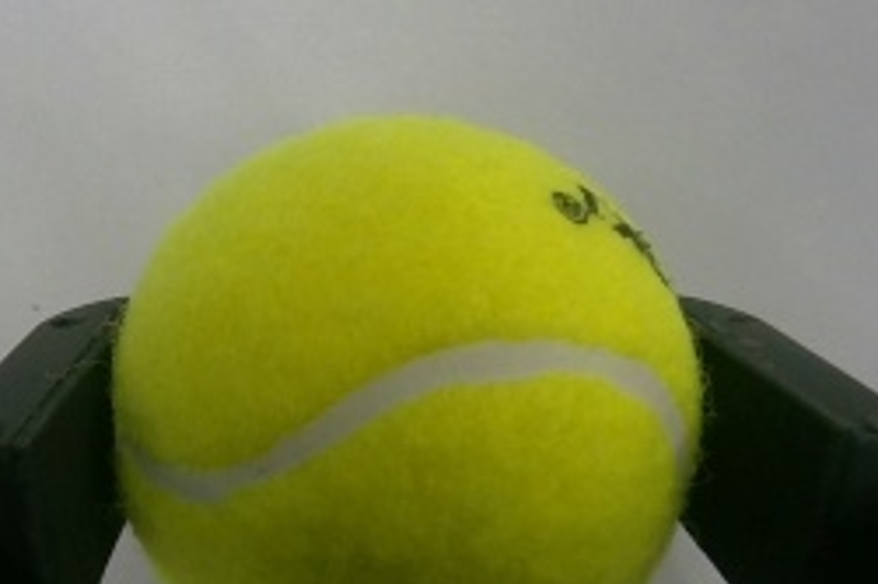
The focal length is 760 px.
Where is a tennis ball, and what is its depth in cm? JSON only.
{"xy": [407, 368], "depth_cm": 6.5}
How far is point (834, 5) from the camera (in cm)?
12.6
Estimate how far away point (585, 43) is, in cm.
12.8
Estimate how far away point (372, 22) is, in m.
0.130
